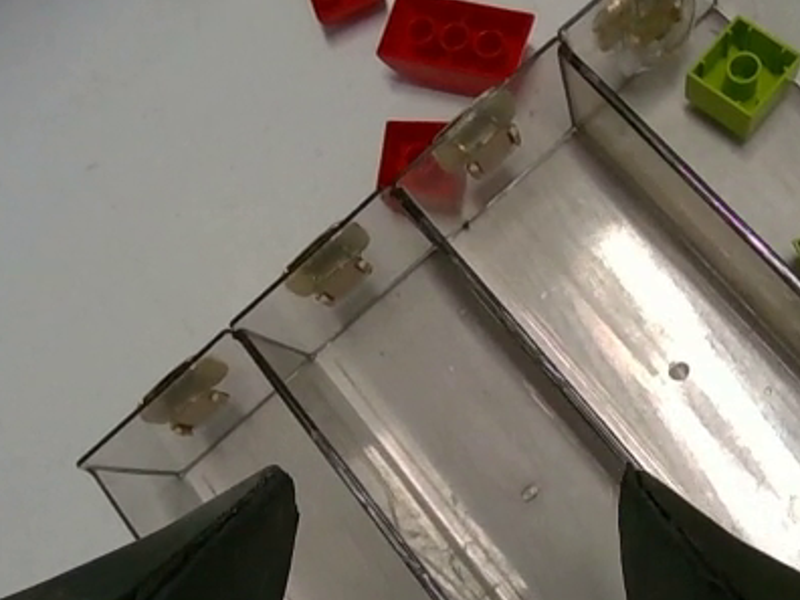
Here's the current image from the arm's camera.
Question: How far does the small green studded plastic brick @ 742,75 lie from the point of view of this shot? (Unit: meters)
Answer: Somewhere near 0.320 metres.

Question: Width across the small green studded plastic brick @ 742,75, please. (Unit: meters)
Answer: 0.035 metres wide.

